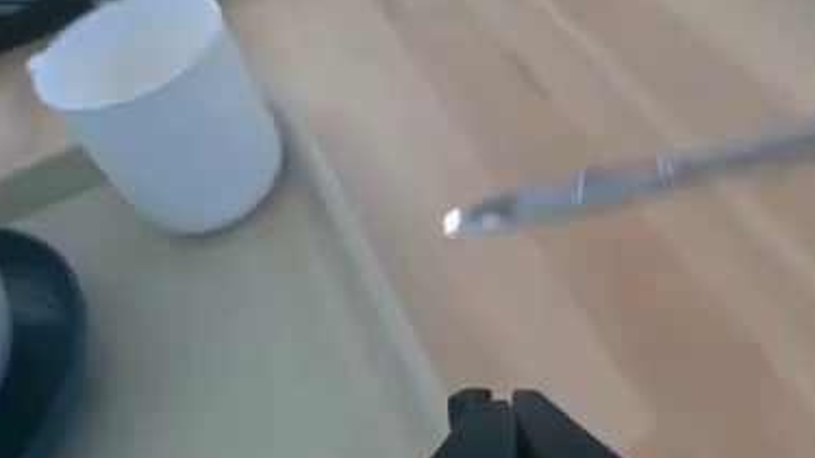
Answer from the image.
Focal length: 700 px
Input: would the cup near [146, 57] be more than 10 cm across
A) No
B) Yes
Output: A
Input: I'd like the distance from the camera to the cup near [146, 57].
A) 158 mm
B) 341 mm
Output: B
